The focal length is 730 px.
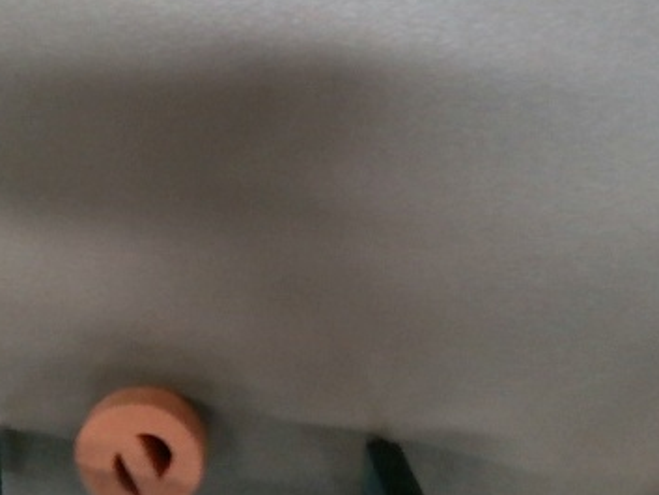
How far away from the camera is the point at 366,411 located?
0.493 feet

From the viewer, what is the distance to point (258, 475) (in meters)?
0.15

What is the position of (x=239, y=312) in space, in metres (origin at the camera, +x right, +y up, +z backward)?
(-0.018, -0.013, -0.142)

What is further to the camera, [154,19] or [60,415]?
[60,415]

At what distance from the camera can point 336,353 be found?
0.479 ft

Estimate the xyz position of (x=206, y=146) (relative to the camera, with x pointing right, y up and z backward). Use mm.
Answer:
(-23, 19, -132)

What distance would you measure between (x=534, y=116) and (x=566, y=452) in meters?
0.07

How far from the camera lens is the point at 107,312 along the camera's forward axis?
139 millimetres

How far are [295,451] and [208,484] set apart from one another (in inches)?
0.79

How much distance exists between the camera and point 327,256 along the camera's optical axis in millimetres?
140

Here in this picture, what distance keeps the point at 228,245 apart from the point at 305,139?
2.5 cm

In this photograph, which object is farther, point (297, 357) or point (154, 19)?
point (297, 357)

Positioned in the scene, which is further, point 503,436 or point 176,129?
point 503,436

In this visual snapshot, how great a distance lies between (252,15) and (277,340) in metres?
0.06

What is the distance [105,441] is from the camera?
0.462 feet

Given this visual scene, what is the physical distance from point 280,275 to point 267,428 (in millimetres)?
33

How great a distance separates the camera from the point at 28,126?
0.13 m

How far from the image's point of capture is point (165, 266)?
13.8 centimetres

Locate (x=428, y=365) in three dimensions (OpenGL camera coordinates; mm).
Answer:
(19, -23, -148)

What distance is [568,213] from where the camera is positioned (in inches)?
5.59

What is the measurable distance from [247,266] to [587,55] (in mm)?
73
